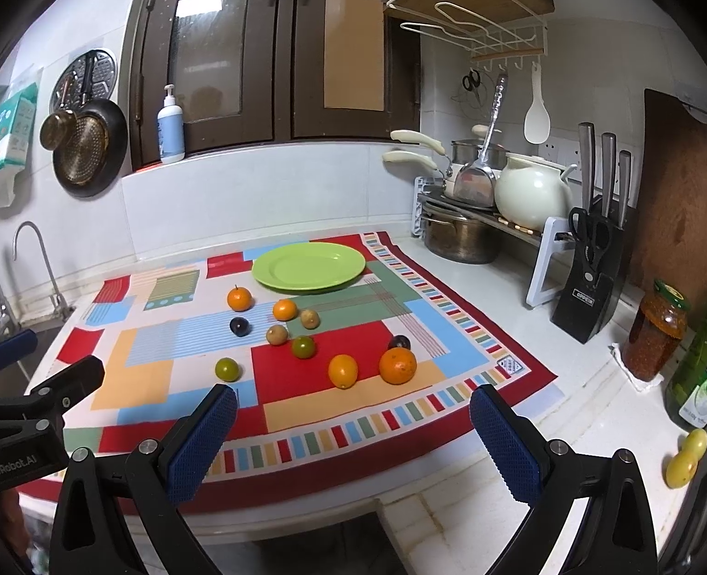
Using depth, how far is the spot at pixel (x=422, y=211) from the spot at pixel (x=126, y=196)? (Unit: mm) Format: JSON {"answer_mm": 694}
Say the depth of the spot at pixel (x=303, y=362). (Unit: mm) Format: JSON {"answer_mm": 326}
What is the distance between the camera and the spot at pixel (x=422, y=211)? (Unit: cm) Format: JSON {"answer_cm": 64.8}
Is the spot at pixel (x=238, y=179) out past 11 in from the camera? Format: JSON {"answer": true}
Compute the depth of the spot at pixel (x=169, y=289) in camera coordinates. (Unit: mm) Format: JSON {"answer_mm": 484}
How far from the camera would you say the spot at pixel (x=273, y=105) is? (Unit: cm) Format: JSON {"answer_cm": 55.2}
